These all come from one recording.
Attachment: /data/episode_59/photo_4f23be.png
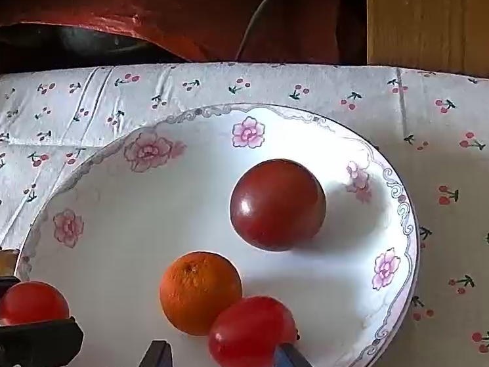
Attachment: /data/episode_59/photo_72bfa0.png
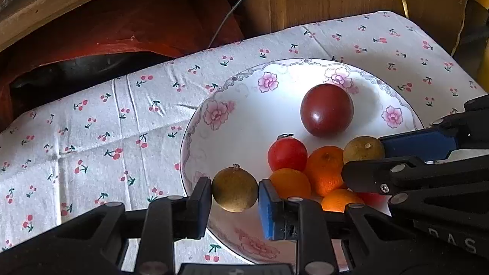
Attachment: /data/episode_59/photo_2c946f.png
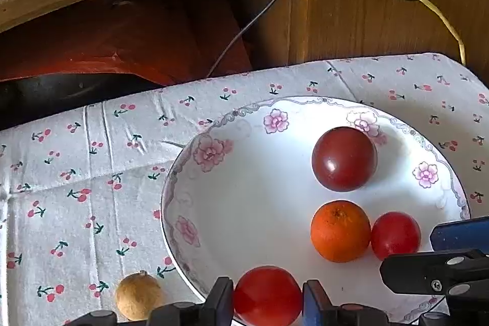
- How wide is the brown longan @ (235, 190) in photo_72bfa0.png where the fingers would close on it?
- Around 2.7 cm
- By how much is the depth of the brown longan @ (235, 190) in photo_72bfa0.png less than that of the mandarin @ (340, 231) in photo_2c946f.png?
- 4.7 cm
